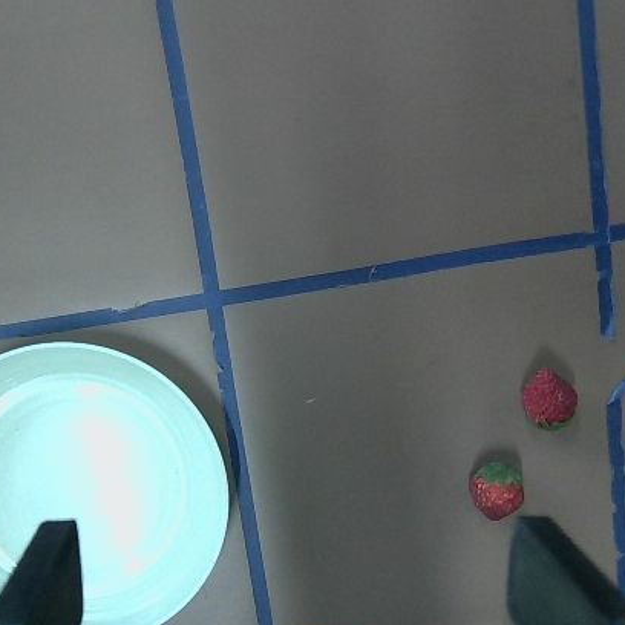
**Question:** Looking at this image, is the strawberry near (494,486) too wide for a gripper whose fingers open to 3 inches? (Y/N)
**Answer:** N

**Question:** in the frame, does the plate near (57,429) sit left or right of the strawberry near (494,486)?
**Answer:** left

